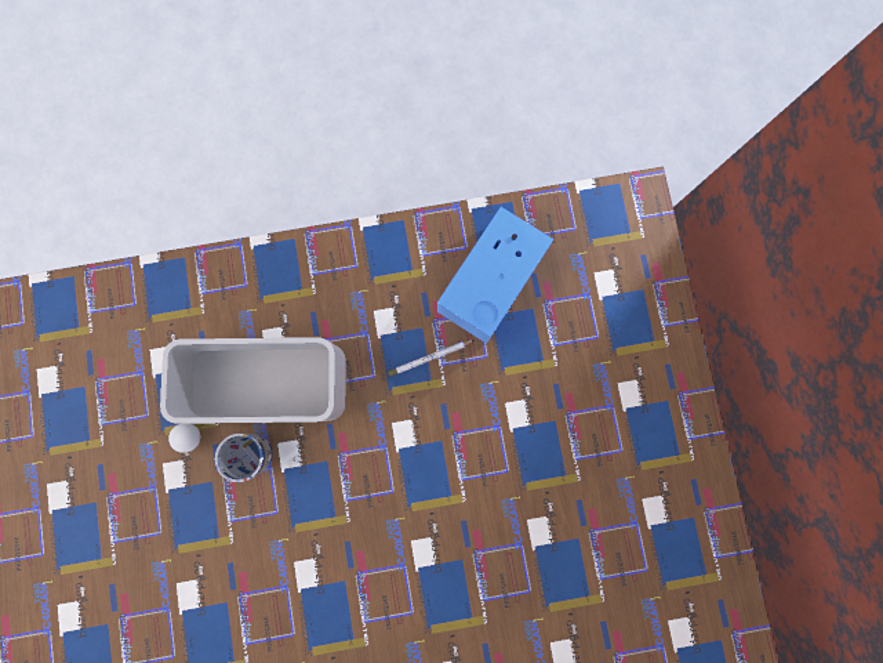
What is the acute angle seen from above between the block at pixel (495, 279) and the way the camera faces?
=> 34 deg
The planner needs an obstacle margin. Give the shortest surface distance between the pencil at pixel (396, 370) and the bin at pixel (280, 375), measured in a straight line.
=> 0.06 metres
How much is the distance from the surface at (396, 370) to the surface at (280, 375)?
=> 0.16 metres
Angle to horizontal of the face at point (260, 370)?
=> 0 deg
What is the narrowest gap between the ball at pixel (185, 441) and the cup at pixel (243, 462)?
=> 0.05 metres
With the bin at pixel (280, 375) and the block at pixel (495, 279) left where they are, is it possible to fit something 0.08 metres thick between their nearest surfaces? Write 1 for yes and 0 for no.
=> 1
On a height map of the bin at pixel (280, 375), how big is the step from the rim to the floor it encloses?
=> 0.08 metres
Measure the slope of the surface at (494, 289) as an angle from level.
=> 0 deg
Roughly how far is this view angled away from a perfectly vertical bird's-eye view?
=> 7 deg
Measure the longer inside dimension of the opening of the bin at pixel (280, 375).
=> 0.21 metres
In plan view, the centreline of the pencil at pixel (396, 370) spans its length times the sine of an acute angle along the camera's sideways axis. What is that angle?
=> 69 deg
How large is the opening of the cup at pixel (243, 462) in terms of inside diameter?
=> 0.06 metres
